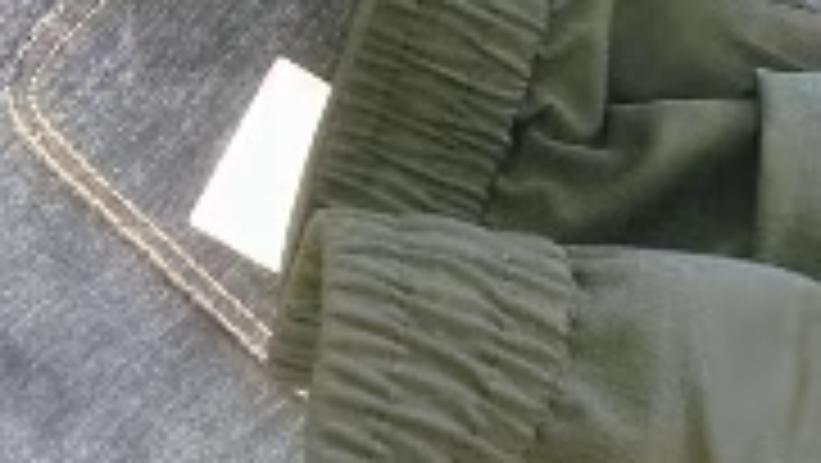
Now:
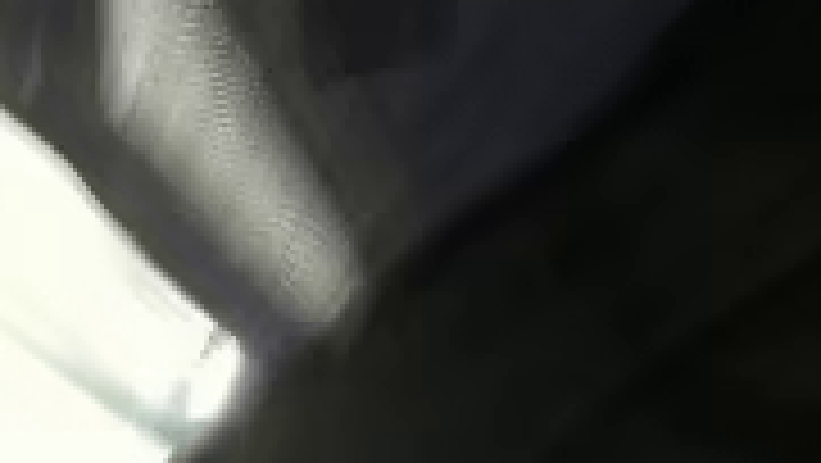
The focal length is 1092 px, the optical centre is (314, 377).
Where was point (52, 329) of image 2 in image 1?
out of view
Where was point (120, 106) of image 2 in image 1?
out of view
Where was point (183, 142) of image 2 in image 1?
out of view
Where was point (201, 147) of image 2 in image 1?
out of view
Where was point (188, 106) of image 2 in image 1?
out of view
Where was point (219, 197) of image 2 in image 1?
out of view
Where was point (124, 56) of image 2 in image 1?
out of view
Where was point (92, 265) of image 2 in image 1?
out of view
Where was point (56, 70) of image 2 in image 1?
out of view
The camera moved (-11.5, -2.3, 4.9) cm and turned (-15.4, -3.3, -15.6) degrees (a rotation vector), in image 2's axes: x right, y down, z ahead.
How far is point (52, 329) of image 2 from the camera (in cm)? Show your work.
In image 1: out of view, so can't triangulate
Estimated depth ~ 27.3 cm
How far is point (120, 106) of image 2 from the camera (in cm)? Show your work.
In image 1: out of view, so can't triangulate
Estimated depth ~ 23.7 cm
